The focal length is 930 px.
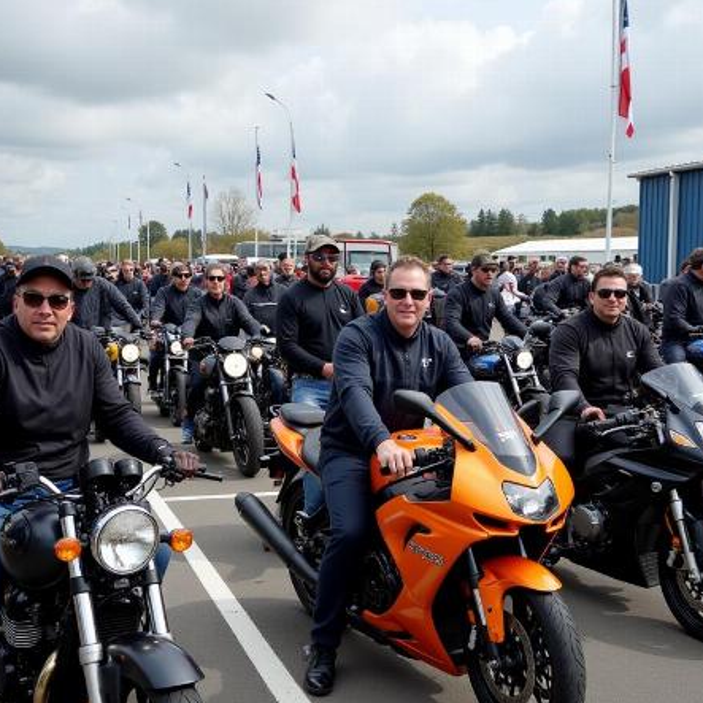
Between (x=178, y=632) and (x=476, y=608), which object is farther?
(x=178, y=632)

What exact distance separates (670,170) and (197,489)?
21323 mm

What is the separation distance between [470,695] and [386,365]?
1.48m

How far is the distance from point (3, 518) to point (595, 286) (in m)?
3.85

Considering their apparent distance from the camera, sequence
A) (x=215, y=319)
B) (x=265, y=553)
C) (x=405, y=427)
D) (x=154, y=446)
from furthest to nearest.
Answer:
1. (x=215, y=319)
2. (x=265, y=553)
3. (x=405, y=427)
4. (x=154, y=446)

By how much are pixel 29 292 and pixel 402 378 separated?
1711 millimetres

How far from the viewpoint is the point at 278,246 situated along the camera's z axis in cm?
4022

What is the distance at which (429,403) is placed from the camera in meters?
3.53

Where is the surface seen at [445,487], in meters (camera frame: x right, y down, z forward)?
(0.36, 0.52, 3.58)

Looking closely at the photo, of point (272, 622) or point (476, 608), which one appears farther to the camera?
point (272, 622)

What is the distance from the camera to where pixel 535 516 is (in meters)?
3.40

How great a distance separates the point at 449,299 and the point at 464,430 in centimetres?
680

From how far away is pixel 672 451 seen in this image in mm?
4664

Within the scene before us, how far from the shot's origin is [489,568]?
11.7 ft

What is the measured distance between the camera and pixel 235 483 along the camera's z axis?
8.14 m

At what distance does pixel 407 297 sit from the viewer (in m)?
4.22

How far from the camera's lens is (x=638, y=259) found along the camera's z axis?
89.1 feet

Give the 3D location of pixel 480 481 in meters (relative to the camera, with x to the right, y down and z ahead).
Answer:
(0.47, 0.48, 3.44)

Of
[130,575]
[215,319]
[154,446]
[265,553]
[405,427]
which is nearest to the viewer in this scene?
[130,575]

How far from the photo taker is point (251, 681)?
13.4 ft

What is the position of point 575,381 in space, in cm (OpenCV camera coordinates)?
(133, 18, 562)

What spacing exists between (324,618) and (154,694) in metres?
1.59
